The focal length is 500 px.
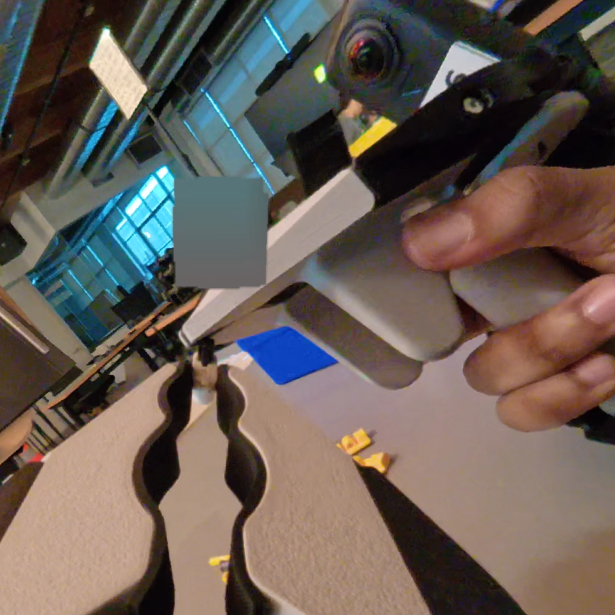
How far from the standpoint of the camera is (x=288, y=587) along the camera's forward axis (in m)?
0.065

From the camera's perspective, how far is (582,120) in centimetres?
21.8

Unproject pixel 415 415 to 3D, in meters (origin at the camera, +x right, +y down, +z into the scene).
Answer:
(0.062, 0.070, 0.317)

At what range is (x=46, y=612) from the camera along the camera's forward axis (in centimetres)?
5.5

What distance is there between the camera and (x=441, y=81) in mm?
237

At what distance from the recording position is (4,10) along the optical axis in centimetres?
298.6

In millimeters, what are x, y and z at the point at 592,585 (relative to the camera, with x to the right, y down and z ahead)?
(87, 89, 164)

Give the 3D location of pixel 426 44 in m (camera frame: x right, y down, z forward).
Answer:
(0.040, -0.094, 0.231)

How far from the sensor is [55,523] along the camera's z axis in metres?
0.069

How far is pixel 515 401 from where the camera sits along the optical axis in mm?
186

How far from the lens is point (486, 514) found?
0.213 meters

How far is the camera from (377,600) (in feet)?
0.217
